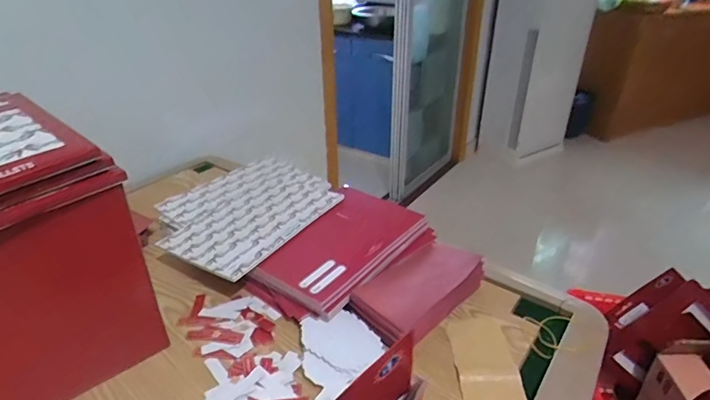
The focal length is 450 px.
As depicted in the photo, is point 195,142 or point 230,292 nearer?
point 230,292

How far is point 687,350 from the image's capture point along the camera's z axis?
2.042 feet

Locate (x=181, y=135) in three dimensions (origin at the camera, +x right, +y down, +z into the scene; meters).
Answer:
(-0.508, -0.189, 1.302)

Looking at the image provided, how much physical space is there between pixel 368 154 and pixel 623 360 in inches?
74.00

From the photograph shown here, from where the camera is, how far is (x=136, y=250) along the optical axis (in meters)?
0.48

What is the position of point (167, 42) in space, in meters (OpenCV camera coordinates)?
(-0.500, -0.420, 1.189)

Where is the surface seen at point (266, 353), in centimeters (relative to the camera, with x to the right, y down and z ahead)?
(-10.9, 19.0, 55.2)

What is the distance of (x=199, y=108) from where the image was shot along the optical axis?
4.146 ft

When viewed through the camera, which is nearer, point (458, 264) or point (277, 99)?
point (458, 264)

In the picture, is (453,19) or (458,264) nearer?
(458,264)

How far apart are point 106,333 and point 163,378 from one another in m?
0.08

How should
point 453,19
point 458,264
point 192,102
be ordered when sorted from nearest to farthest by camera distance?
point 458,264 < point 192,102 < point 453,19

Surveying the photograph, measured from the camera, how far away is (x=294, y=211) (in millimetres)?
703

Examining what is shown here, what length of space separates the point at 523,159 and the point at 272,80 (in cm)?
133.0

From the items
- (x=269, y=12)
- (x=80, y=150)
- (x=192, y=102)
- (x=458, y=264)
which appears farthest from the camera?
(x=192, y=102)

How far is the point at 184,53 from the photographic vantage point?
3.932 feet

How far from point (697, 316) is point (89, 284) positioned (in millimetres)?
801

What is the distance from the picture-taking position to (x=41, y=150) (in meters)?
0.39

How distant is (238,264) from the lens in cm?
59.1

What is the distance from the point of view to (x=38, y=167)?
36.9 centimetres

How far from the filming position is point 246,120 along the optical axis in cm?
128.0

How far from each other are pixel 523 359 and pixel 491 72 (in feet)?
5.30

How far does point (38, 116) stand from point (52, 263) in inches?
5.77
